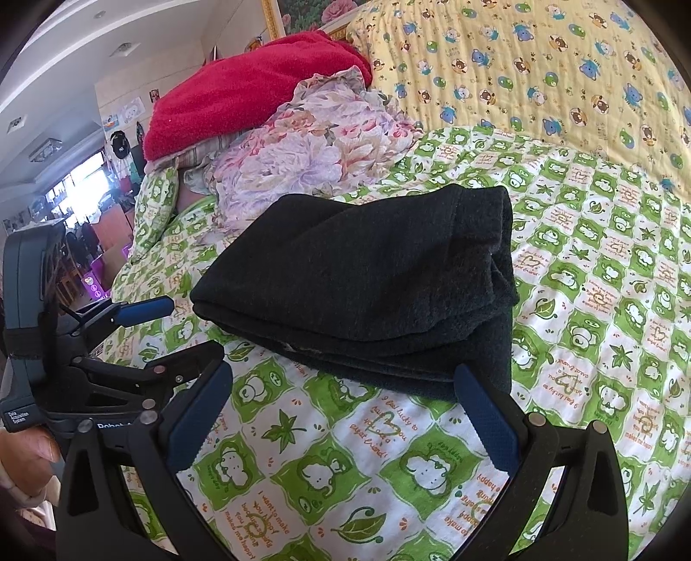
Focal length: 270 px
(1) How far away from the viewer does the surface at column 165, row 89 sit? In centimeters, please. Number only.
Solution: 168.8
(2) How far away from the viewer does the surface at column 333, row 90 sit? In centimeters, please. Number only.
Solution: 42.8
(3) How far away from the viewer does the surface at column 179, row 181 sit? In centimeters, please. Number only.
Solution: 46.1
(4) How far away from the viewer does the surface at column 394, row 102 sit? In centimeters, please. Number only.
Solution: 44.9
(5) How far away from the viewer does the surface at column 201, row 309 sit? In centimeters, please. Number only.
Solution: 20.1
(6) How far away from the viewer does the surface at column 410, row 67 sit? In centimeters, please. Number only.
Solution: 38.9
